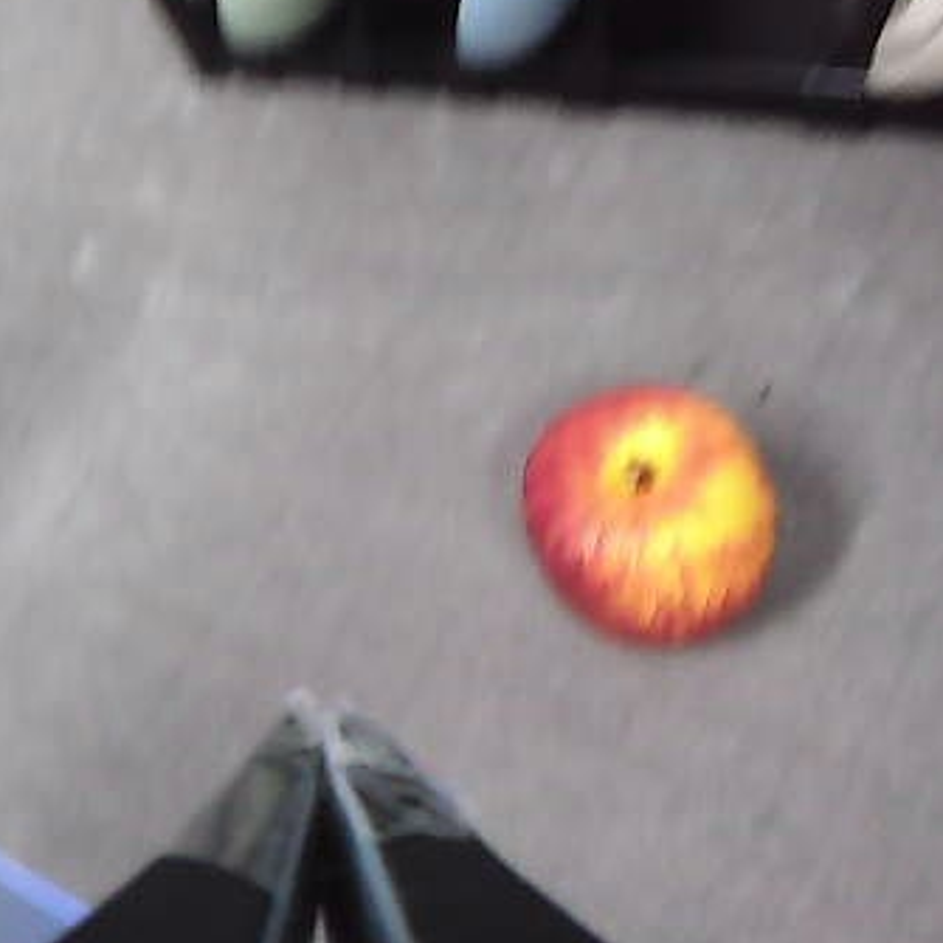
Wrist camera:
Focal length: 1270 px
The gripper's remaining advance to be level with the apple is 208 millimeters.
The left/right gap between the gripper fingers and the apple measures 90 millimeters to the right.
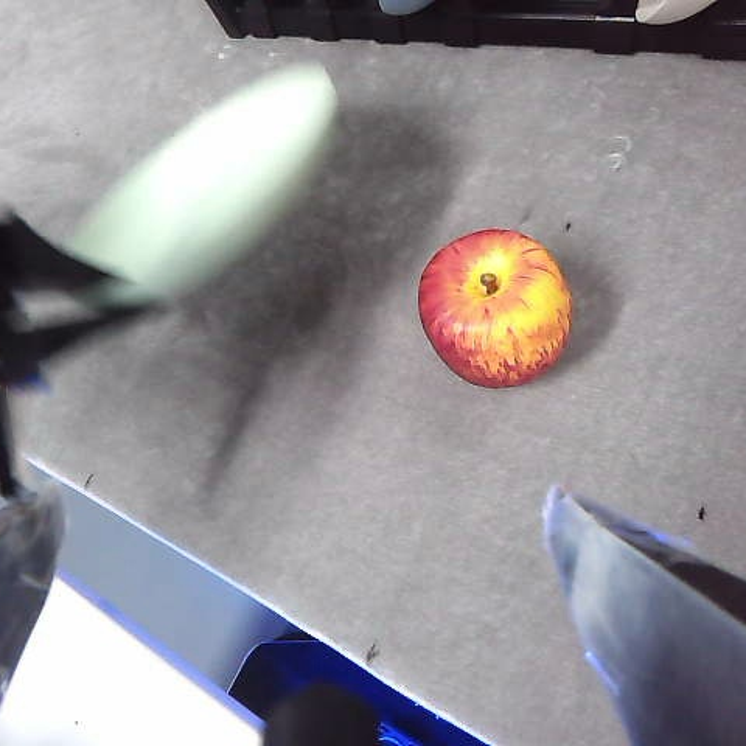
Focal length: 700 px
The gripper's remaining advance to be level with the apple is 200 millimeters.
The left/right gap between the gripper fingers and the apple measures 85 millimeters to the right.
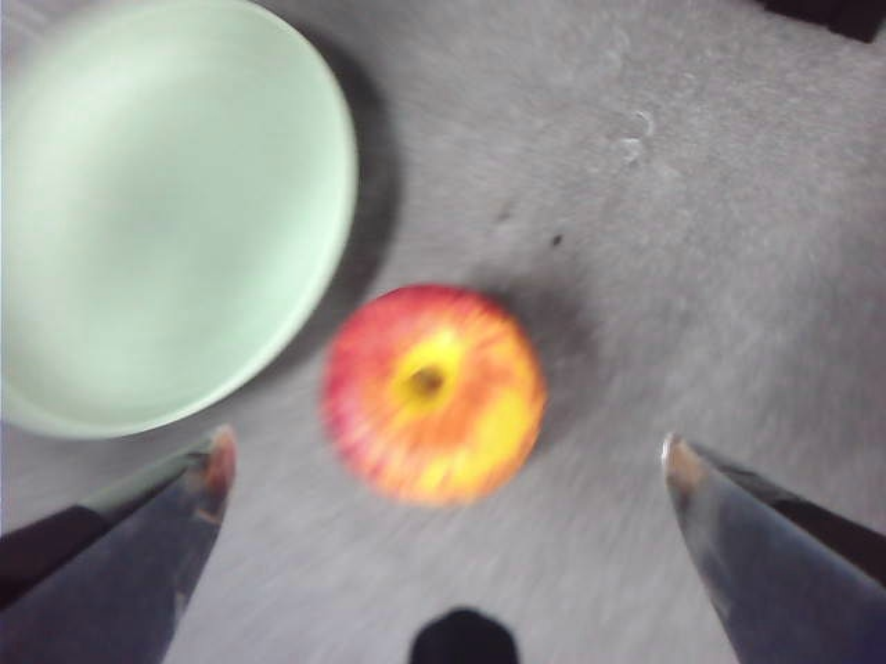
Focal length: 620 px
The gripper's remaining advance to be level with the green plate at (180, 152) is 189 millimeters.
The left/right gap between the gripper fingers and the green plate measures 128 millimeters to the left.
